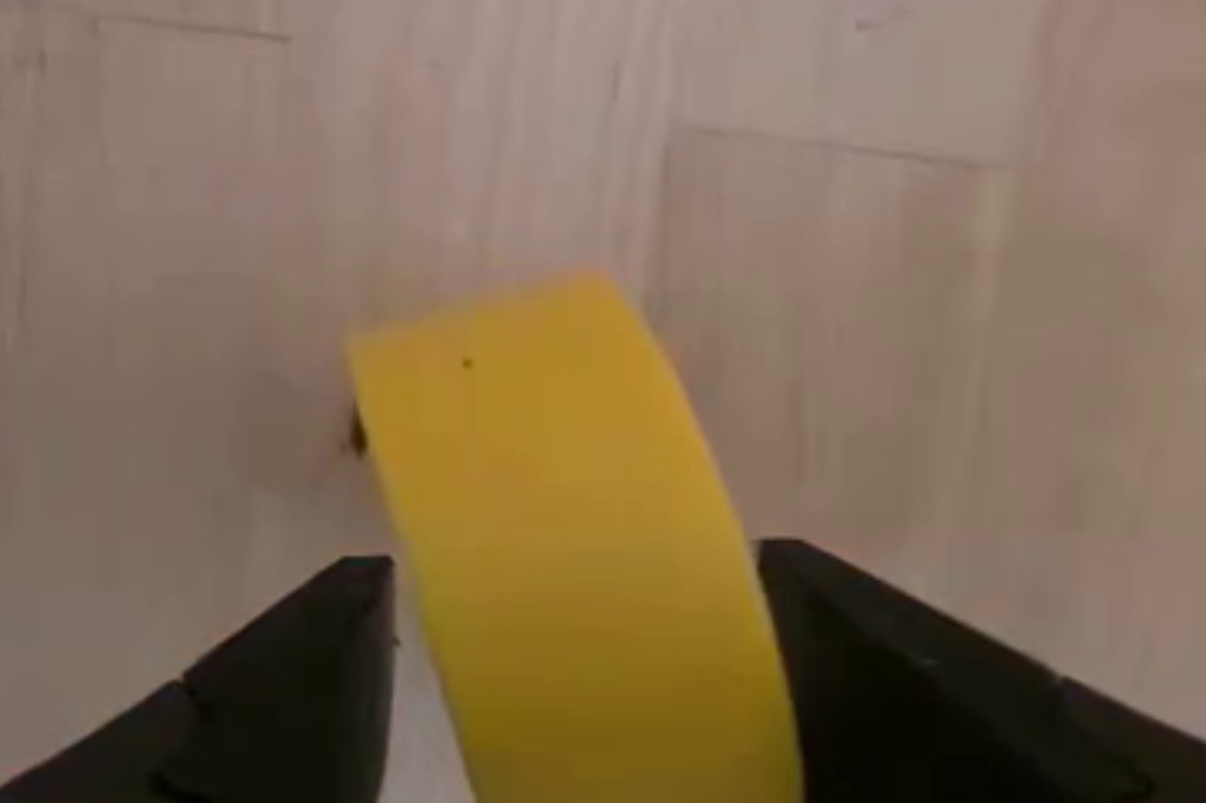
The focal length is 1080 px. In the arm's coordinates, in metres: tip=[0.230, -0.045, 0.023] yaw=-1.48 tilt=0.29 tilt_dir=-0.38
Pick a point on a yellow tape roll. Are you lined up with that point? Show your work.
Yellow tape roll: pixel (581, 598)
Where the gripper would land: (572, 585)
Offset right in the picture: about -0.006 m
Offset up in the picture: about 0.007 m
Picture right, in the arm's axes = (cos(yaw), sin(yaw)) = (cos(-1.48), sin(-1.48)) = (0.091, -0.996)
Picture up, in the arm's axes = (-sin(yaw), cos(yaw)) = (0.996, 0.091)
Move = offset right * picture right + offset up * picture up = -0.006 * (0.091, -0.996) + 0.007 * (0.996, 0.091) = (0.006, 0.007) m
Target = tip + move = (0.230, -0.045) + (0.006, 0.007) = (0.236, -0.038) m
Distance to move = sqrt(0.006^2 + 0.007^2) = 0.009 m
Lined up (within 0.02 m)? 0.009 < 0.02, so yes
